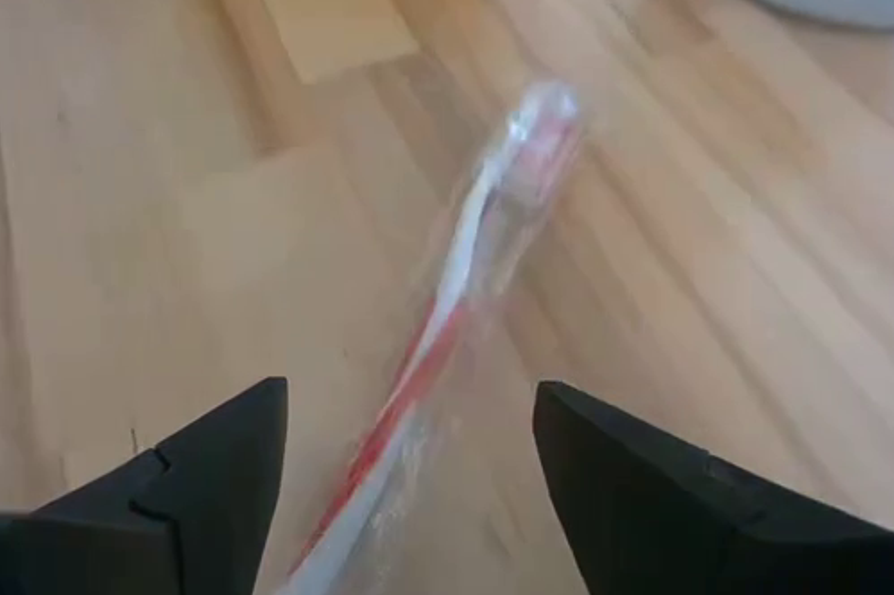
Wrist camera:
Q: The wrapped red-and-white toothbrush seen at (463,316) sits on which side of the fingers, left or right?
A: Right
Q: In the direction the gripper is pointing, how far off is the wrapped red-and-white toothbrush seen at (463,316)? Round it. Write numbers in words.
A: Four centimetres
